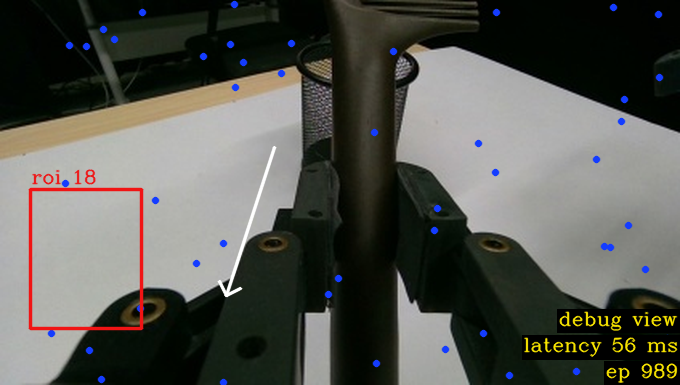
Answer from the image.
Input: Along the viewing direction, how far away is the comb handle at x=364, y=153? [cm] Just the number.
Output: 8.6
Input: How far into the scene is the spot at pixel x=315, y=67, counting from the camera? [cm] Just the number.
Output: 27.3
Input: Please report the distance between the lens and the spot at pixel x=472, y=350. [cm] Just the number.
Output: 6.9
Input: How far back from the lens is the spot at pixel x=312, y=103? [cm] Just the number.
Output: 25.4
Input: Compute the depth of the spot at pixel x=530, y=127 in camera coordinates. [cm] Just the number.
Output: 39.6
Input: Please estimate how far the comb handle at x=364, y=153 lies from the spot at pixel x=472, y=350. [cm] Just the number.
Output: 4.9
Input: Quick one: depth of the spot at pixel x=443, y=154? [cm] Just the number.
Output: 34.6
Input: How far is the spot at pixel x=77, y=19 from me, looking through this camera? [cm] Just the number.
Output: 135.4
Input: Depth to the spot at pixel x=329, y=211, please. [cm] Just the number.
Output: 7.6
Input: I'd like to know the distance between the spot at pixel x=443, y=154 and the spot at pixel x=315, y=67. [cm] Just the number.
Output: 15.4
